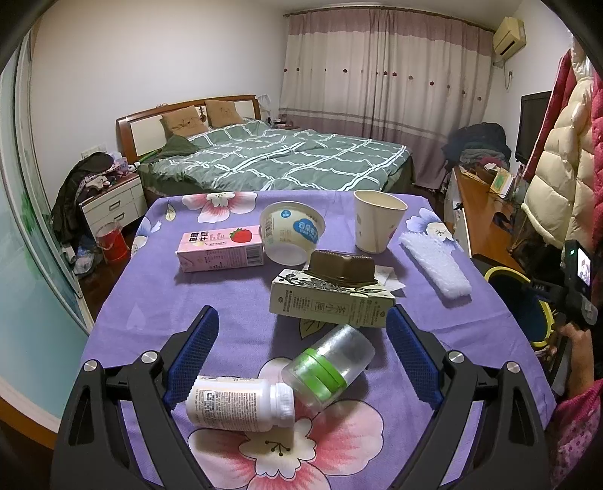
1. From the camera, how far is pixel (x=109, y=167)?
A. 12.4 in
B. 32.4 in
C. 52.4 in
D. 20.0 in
C
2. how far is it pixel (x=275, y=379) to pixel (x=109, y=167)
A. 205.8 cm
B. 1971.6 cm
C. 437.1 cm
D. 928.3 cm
A
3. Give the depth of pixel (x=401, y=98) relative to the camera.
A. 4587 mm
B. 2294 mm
B
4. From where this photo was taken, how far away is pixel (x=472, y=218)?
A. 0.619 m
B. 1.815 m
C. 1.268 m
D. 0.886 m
D
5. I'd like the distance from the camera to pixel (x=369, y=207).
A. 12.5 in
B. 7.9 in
A
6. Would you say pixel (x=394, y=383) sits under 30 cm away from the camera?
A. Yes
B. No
A
